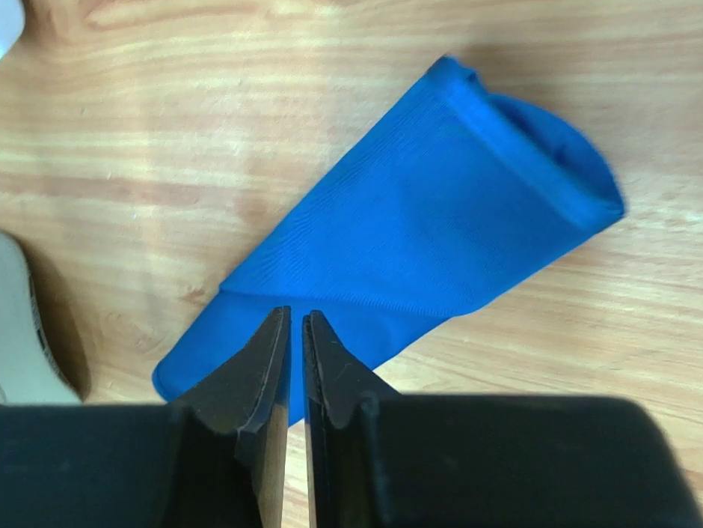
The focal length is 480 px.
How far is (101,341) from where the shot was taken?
0.336 meters

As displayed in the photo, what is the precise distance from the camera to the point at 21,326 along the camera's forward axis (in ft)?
1.018

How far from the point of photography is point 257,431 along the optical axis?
64 mm

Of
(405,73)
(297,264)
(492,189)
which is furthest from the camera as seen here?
(297,264)

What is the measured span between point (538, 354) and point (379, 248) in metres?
0.086

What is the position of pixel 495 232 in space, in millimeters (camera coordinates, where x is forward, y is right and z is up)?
(178, 51, 11)

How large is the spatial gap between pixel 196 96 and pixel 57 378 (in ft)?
0.769

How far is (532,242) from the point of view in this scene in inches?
6.88

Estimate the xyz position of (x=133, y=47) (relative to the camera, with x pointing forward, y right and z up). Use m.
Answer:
(0.230, -0.109, 0.109)

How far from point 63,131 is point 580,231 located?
27.5 cm

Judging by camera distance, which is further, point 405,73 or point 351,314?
point 351,314

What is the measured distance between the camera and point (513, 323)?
21.8 cm

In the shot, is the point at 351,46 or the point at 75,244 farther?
the point at 75,244

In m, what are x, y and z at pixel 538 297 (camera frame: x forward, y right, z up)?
(0.210, 0.077, -0.014)

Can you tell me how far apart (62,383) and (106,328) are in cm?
5.4

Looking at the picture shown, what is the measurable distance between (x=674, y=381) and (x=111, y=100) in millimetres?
293

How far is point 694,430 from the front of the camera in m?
0.209

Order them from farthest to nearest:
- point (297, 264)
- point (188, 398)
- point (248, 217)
point (248, 217) → point (297, 264) → point (188, 398)

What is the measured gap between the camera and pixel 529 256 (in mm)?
179

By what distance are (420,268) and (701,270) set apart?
98 millimetres

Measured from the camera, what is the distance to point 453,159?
0.171 meters

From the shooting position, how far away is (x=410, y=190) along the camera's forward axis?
0.185m

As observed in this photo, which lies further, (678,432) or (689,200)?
(678,432)
